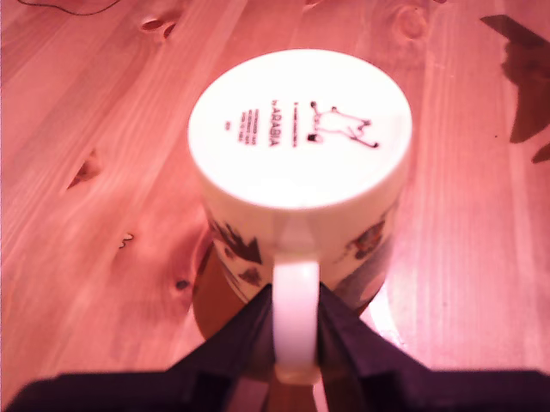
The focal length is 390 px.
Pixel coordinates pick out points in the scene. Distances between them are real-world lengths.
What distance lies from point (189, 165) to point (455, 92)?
0.563ft

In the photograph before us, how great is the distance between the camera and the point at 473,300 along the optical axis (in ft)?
0.568

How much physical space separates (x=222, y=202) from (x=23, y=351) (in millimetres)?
132

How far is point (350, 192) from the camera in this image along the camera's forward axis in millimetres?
110

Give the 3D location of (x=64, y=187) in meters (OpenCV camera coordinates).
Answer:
(-0.128, -0.015, 0.226)

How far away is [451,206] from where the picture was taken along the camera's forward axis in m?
0.201

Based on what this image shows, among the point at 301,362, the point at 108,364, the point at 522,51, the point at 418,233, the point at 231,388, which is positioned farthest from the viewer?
the point at 522,51

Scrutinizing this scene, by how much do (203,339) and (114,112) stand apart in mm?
168

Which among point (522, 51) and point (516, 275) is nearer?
point (516, 275)

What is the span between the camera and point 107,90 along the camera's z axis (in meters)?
0.271

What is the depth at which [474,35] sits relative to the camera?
0.275 metres

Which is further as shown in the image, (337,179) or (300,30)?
(300,30)

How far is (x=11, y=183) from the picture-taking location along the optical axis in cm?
23.1

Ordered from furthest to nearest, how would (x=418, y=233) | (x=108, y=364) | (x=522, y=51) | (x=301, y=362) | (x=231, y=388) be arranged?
(x=522, y=51) → (x=418, y=233) → (x=108, y=364) → (x=301, y=362) → (x=231, y=388)

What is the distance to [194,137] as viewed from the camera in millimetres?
125

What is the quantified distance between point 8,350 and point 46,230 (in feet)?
0.209

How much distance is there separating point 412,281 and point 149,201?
145mm

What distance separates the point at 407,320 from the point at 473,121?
5.20 inches

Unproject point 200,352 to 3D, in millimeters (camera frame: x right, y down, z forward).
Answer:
(-19, 31, 88)

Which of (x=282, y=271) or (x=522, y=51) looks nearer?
(x=282, y=271)

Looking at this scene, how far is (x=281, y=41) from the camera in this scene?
0.288 metres

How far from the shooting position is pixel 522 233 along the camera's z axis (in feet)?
0.620

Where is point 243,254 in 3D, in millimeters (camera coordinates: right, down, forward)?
(-14, 14, 131)
